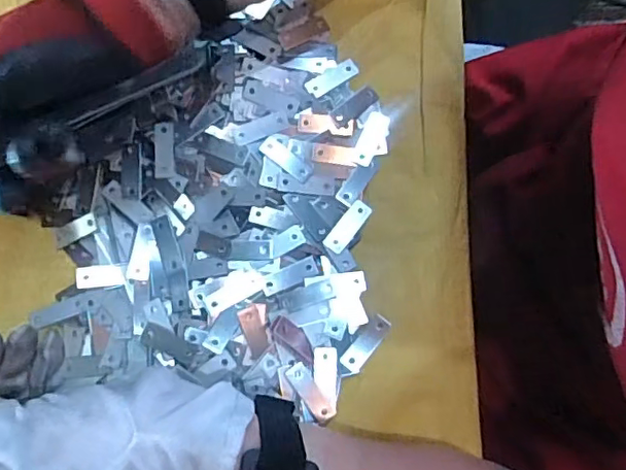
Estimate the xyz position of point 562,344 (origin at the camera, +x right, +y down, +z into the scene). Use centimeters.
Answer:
(19.1, 8.4, 45.4)

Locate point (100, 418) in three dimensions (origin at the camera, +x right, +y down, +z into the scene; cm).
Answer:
(-8.5, 7.4, 23.8)

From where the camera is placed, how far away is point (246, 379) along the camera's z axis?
1.099 feet

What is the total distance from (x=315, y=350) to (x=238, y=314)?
0.161 ft

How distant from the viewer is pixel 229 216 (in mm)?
354

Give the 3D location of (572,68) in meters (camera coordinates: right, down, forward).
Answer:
(0.212, -0.136, 0.485)

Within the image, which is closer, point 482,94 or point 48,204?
point 48,204

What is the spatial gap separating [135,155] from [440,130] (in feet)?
0.63

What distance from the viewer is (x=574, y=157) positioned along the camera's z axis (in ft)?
1.53

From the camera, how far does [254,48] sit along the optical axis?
1.269 feet

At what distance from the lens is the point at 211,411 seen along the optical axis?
0.26 m

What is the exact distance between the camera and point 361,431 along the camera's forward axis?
1.098 ft

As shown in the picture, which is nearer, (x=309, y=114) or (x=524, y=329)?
(x=309, y=114)

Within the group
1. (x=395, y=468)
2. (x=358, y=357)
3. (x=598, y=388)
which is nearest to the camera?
(x=395, y=468)

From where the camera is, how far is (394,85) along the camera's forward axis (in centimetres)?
38.1

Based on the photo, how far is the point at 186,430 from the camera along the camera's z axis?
24.9 cm

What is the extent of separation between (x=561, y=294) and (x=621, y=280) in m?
0.16

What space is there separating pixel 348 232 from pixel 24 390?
193 millimetres

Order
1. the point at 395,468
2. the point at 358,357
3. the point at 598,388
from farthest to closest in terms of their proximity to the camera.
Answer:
the point at 598,388, the point at 358,357, the point at 395,468

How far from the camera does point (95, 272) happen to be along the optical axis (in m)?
0.35

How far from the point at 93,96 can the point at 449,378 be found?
0.831ft

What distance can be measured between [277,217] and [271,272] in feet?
0.11

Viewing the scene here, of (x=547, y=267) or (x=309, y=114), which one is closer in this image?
(x=309, y=114)
